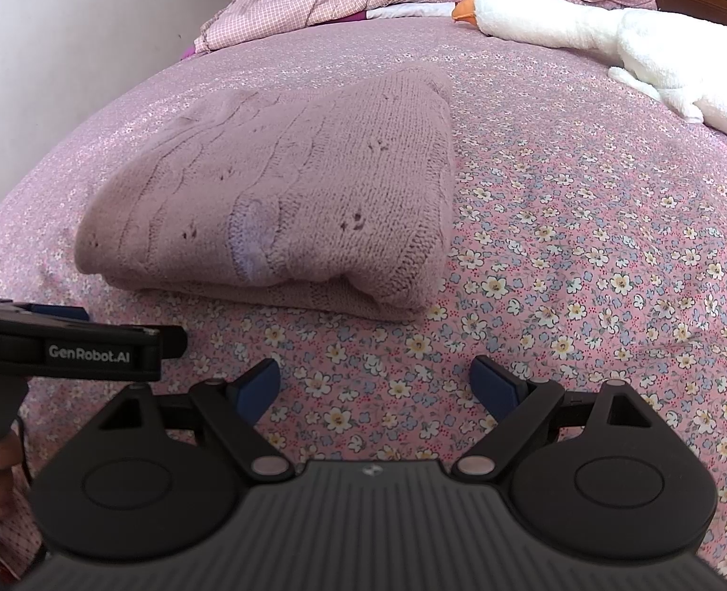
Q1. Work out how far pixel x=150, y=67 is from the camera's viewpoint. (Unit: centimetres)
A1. 173 centimetres

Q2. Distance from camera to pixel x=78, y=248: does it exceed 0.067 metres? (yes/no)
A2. yes

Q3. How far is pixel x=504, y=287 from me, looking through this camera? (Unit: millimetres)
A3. 165 millimetres

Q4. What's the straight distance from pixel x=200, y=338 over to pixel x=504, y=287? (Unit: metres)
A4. 0.16 metres

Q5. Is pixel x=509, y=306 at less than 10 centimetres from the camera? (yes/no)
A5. no

